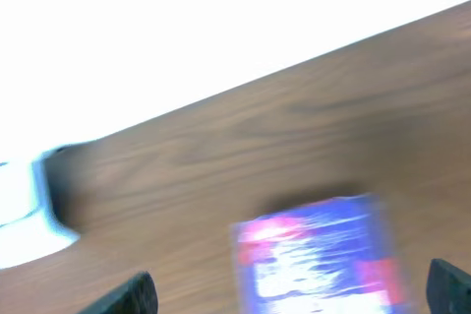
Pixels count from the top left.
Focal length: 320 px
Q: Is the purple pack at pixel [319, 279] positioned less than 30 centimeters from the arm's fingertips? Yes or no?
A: yes
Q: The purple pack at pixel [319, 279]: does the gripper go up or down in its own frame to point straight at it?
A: down
